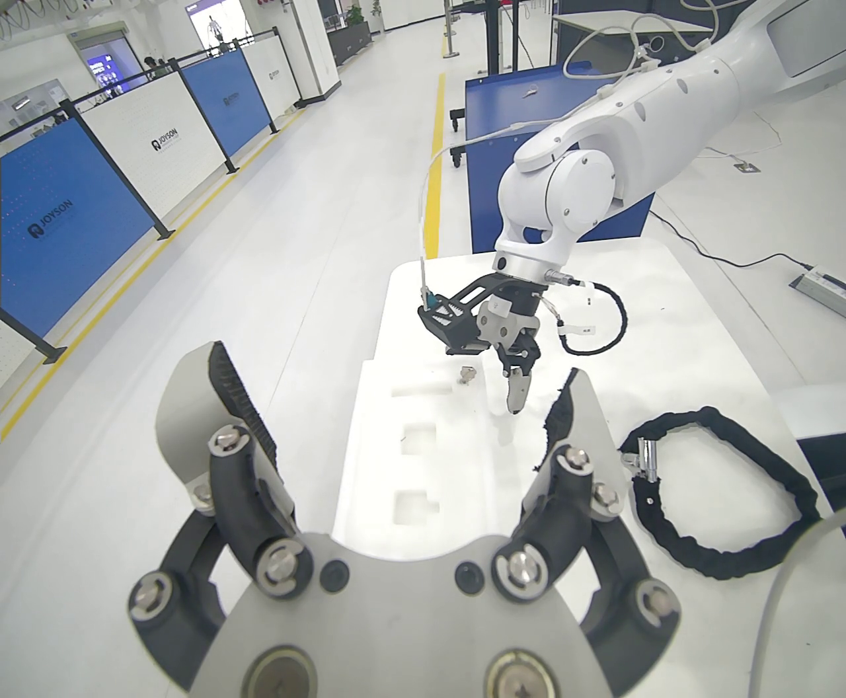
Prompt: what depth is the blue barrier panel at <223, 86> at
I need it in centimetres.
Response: 346.8

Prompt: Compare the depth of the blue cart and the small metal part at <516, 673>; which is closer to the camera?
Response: small metal part

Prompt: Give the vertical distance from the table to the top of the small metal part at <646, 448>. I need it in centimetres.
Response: 3.7

